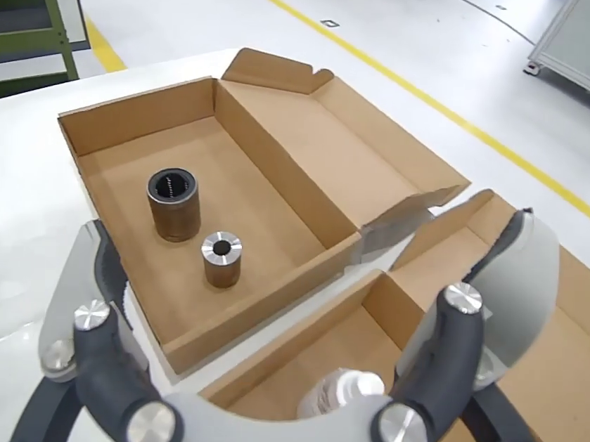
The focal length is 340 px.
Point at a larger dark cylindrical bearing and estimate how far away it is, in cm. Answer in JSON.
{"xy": [174, 206], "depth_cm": 33.1}
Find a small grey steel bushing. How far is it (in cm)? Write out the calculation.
Location: (222, 260)
Endpoints: (203, 260), (240, 260)
Size in the image = 240 - 203 = 37 px
True size ≈ 3.5 cm
Distance from the camera = focal length · true size / size in the image = 340 · 3.5 / 37 = 32.2 cm
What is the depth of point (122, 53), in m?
1.623
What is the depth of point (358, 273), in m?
0.383
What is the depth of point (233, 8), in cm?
211.7
